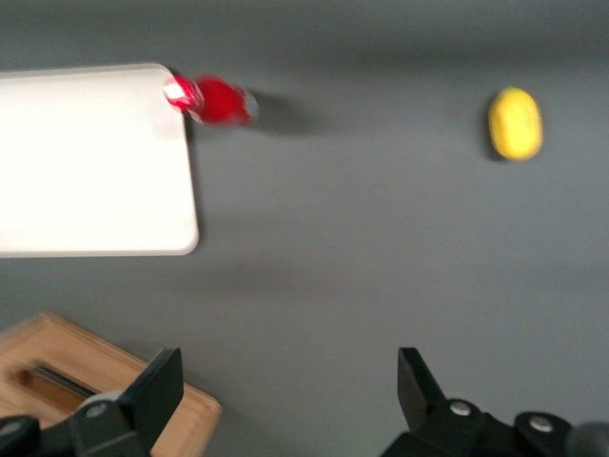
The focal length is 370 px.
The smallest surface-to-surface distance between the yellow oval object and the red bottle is 29.3 cm.
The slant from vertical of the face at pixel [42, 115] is 90°.
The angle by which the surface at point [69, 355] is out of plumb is 5°.
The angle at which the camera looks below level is 74°.
